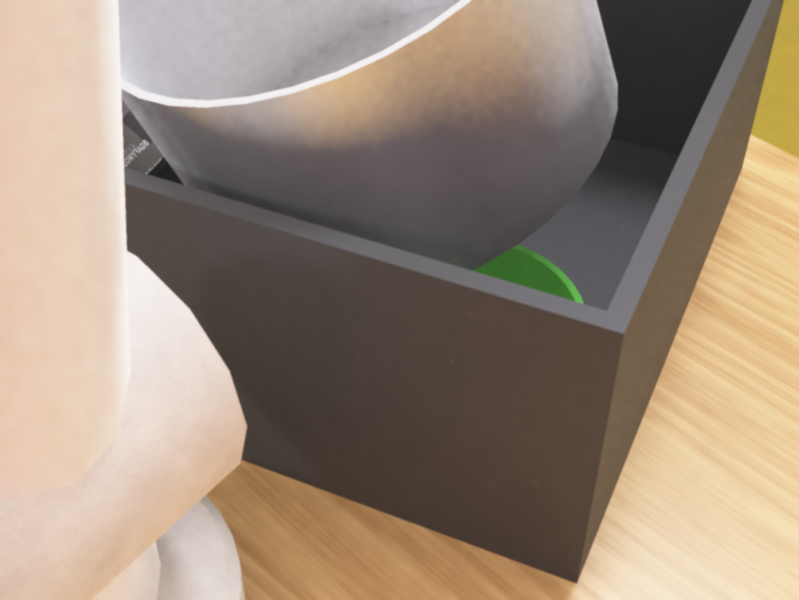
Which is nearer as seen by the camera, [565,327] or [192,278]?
[565,327]

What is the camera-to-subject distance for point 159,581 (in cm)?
37.0

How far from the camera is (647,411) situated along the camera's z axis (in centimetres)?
47.0

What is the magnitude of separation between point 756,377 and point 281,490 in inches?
7.71

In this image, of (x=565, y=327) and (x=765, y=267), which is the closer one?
(x=565, y=327)

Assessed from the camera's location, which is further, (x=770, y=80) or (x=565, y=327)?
(x=770, y=80)

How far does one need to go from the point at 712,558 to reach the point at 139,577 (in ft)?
0.65

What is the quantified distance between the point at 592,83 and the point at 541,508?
0.14 meters

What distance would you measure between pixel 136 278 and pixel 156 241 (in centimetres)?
7.5

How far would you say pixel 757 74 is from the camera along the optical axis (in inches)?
19.95

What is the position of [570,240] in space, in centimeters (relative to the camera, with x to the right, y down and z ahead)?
(7.7, -2.7, 54.0)

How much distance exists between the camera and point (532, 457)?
1.244ft

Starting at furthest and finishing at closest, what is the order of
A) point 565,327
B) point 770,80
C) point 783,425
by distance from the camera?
point 770,80 → point 783,425 → point 565,327

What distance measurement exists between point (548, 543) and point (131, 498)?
0.16 m

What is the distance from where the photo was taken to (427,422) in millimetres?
390

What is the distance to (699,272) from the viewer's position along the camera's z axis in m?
0.52

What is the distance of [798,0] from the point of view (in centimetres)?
214.4

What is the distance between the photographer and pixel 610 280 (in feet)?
1.71

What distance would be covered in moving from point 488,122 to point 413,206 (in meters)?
0.04

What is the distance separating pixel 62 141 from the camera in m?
0.21

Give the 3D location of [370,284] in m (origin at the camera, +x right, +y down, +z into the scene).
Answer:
(-0.009, -0.005, 0.360)

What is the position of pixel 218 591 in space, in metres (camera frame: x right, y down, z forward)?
(-0.055, 0.089, 0.368)

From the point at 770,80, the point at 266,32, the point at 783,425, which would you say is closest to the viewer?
the point at 783,425
